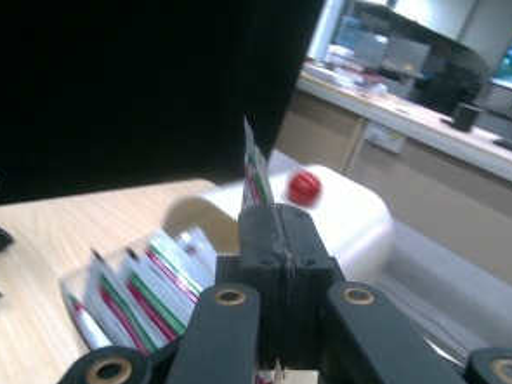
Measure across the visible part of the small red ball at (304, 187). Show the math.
Physical size ≈ 2.1 cm
Opposite edges: (288, 187), (320, 187)
Apparent size = 320 − 288 = 32 px
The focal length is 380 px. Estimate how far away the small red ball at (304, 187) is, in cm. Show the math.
Distance from the camera = focal length × physical size ÷ apparent size = 380 × 2.1 ÷ 32 = 24.9 cm
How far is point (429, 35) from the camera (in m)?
4.062
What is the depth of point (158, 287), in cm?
21.2
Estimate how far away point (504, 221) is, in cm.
131.1
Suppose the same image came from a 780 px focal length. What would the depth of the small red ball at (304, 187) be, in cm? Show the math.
Distance from the camera = focal length × physical size ÷ apparent size = 780 × 2.1 ÷ 32 = 51.2 cm
